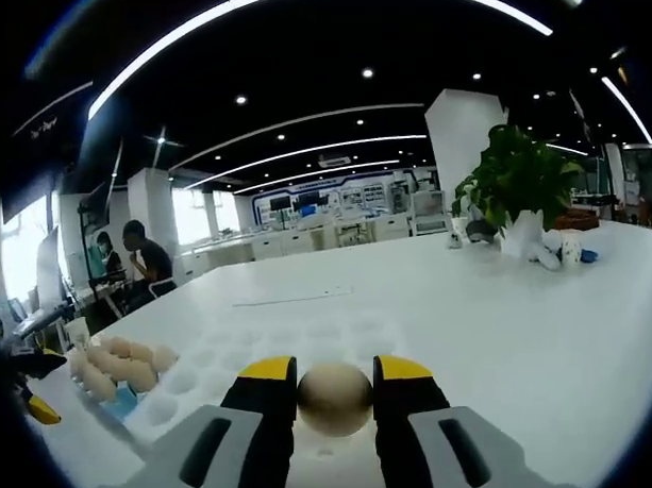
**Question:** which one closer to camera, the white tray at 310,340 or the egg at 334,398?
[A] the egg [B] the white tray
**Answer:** A

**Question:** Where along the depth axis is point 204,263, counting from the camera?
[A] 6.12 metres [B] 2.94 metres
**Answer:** B

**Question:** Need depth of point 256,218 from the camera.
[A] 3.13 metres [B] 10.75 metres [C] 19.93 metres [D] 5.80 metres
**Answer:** D

